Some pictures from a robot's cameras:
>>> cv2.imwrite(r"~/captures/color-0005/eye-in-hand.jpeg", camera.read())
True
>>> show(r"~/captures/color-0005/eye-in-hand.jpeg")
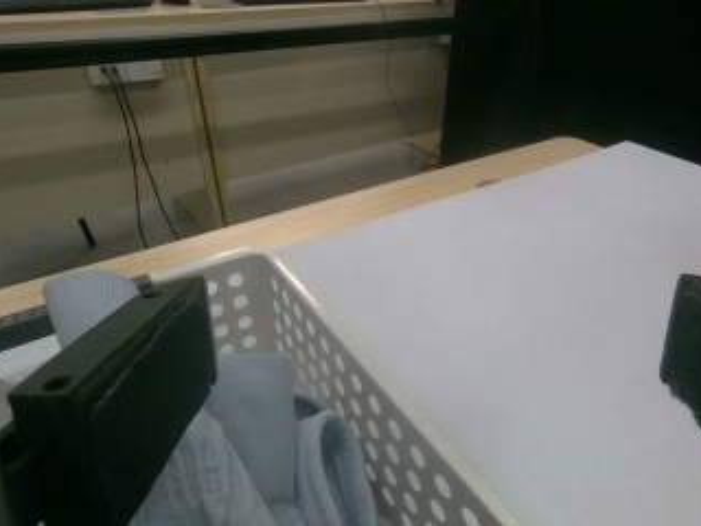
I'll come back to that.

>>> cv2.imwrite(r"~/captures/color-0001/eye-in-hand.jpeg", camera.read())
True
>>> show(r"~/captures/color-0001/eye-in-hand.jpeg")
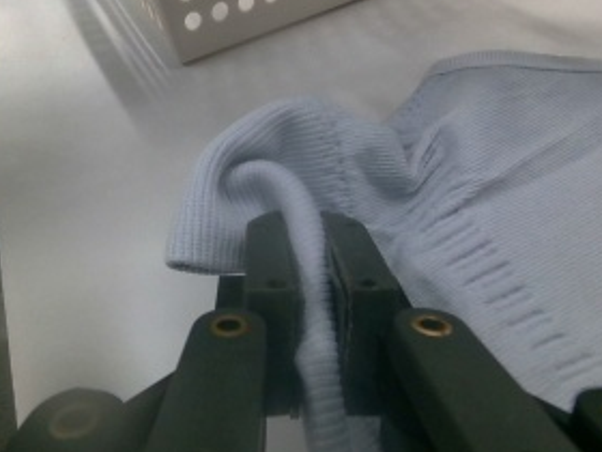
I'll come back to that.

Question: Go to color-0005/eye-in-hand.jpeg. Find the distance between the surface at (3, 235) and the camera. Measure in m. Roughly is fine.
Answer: The estimated depth of the surface at (3, 235) from the camera is 1.3 m.

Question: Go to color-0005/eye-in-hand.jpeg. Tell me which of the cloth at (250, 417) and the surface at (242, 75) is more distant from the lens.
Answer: Of the cloth at (250, 417) and the surface at (242, 75), the more remote from the camera is the surface at (242, 75).

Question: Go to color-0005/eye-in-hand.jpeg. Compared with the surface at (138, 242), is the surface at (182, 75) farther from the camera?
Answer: No

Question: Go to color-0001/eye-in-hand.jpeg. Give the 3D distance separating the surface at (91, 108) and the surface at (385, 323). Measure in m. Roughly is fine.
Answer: The Euclidean distance from the surface at (91, 108) to the surface at (385, 323) measures 0.2 m.

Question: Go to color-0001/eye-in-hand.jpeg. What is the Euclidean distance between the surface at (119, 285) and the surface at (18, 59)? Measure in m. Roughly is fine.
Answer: The surface at (119, 285) and the surface at (18, 59) sit about 0.2 m from each other.

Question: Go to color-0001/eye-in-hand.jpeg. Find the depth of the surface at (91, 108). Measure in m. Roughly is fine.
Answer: The estimated depth of the surface at (91, 108) from the camera is 0.2 m.

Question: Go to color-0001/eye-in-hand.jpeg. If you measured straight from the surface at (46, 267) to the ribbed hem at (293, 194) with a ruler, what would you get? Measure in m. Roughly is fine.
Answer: Between the surface at (46, 267) and the ribbed hem at (293, 194), the distance is 0.1 m.

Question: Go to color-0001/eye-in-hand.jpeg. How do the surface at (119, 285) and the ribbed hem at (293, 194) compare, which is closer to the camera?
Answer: Checking the surface at (119, 285) against the ribbed hem at (293, 194), the one with less depth is the ribbed hem at (293, 194).

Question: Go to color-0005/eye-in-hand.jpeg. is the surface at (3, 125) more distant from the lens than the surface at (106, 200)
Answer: No

